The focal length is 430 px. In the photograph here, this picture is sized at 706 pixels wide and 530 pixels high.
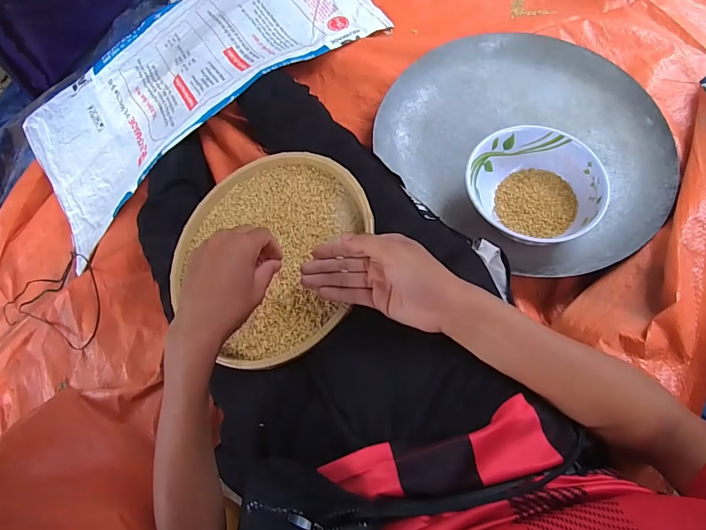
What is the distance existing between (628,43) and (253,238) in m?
0.786

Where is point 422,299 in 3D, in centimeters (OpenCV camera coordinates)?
(5.8, 2.9, 36.1)

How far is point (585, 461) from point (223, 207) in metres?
0.513

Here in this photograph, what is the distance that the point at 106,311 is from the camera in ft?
2.172

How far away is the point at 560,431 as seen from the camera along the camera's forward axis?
0.327 metres

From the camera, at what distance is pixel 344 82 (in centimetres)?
76.7

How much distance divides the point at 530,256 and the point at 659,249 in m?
0.184

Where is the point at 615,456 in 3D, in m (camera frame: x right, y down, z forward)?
(0.247, 0.198, 0.339)

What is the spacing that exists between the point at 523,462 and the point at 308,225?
1.110ft

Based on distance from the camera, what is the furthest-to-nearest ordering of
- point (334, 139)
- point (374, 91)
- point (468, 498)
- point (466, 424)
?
point (374, 91) → point (334, 139) → point (466, 424) → point (468, 498)

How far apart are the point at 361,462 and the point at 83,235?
76.0 centimetres

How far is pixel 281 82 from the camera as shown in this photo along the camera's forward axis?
704 mm

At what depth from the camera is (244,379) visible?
46.4 cm

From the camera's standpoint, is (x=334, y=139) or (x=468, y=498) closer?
(x=468, y=498)

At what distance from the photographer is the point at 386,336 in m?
0.394

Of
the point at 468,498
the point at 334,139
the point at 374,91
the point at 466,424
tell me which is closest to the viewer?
the point at 468,498

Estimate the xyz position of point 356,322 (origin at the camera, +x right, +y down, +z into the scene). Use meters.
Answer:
(0.003, 0.055, 0.420)

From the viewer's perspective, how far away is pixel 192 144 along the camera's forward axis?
0.758 meters

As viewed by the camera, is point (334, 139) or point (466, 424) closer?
point (466, 424)

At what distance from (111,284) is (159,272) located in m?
0.196

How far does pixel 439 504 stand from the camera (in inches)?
11.62

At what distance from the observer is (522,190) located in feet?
1.942
